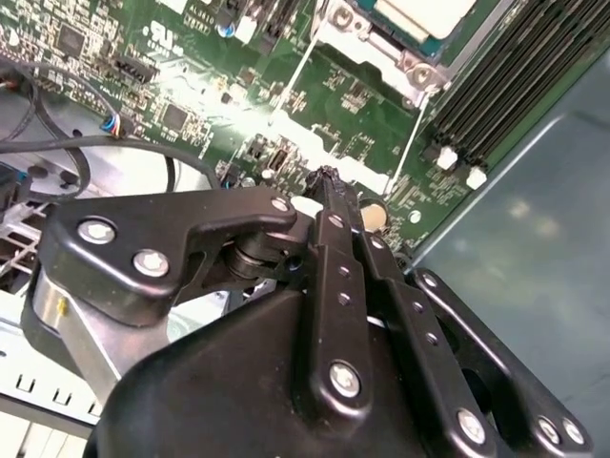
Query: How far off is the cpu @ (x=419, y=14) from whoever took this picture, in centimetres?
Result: around 17 cm
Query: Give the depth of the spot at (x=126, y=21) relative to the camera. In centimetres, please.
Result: around 18 cm
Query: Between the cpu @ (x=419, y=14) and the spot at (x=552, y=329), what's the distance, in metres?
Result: around 0.14 m
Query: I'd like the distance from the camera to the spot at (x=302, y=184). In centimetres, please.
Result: around 22 cm
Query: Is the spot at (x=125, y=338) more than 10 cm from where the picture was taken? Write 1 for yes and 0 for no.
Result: 0
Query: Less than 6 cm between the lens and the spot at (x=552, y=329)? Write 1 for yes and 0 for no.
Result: 0
